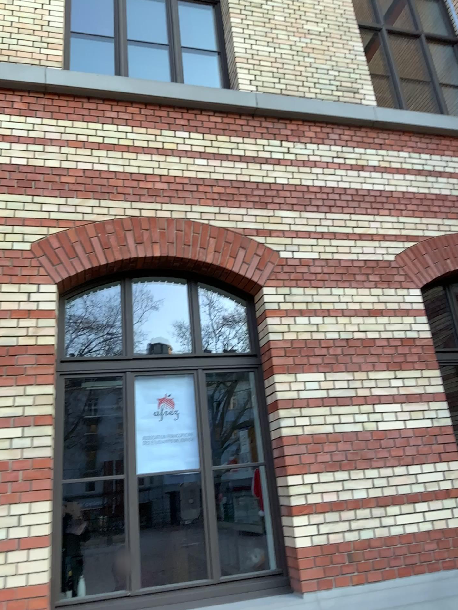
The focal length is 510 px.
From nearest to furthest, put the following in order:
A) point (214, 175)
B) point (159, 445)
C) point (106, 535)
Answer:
point (106, 535) < point (159, 445) < point (214, 175)

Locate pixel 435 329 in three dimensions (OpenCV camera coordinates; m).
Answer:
(1.85, 0.22, 4.61)

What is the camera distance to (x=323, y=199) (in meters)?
4.90

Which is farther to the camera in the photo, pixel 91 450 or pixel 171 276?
pixel 171 276

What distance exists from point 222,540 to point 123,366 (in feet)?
5.03

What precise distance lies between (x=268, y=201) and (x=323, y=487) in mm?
2507

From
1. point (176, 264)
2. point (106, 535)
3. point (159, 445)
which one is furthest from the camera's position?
point (176, 264)

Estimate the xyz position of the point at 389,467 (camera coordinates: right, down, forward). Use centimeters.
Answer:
(128, 130, 413)

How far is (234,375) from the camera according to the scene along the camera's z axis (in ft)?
14.3

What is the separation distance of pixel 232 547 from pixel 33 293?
96.6 inches

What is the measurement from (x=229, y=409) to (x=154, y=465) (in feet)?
2.45

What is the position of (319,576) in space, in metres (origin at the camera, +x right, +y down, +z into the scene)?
(0.65, 1.95, 3.73)

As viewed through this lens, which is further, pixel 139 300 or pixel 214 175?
pixel 214 175

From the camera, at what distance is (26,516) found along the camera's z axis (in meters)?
3.38

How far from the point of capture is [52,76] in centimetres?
459

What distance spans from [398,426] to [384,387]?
33 cm

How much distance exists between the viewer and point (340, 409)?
420cm

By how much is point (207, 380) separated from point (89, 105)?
106 inches

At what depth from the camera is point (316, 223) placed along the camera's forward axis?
479cm

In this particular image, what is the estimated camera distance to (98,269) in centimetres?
414

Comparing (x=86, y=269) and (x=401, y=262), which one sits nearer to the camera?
(x=86, y=269)

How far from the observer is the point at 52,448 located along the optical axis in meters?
3.54

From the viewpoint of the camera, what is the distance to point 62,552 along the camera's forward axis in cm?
346
